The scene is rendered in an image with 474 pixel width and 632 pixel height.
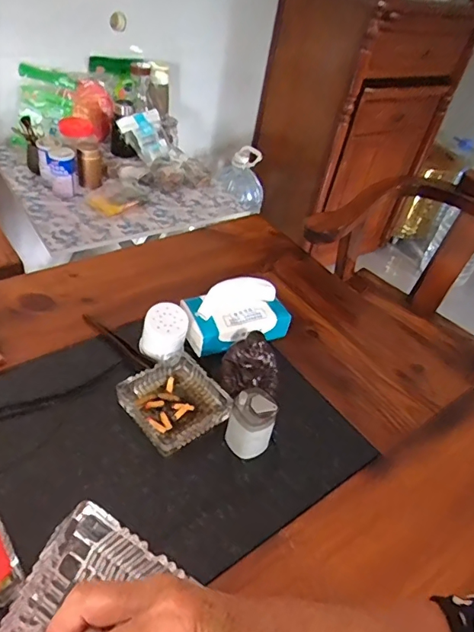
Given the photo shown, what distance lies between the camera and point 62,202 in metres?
1.306

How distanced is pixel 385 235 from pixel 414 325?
3.398 feet

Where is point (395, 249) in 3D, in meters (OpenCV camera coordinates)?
(0.795, -0.334, 2.413)

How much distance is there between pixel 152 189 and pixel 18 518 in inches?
40.35

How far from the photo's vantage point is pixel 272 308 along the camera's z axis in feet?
2.552

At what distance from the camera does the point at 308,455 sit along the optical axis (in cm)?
65.6

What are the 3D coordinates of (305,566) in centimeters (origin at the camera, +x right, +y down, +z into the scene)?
(7.9, 28.9, 55.5)

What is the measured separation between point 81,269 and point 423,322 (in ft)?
3.196

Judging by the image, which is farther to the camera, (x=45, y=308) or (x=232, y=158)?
(x=232, y=158)

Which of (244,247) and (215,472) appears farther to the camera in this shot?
(244,247)

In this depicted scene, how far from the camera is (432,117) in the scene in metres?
1.550

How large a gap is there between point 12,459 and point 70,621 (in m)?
0.412

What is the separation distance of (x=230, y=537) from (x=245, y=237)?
608mm

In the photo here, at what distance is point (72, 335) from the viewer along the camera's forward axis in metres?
0.746

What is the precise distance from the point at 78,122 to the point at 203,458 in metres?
1.167

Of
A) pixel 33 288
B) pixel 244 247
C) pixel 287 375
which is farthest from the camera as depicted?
pixel 244 247

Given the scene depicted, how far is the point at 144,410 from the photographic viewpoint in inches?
26.12

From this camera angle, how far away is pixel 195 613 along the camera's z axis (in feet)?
0.785

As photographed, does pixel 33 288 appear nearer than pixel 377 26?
Yes

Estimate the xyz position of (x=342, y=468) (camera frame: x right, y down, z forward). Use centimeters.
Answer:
(14.2, 20.5, 64.7)

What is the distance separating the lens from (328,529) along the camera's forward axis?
58.2cm

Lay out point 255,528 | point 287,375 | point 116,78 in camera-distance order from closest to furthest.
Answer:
1. point 255,528
2. point 287,375
3. point 116,78

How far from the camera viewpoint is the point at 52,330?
2.454 feet
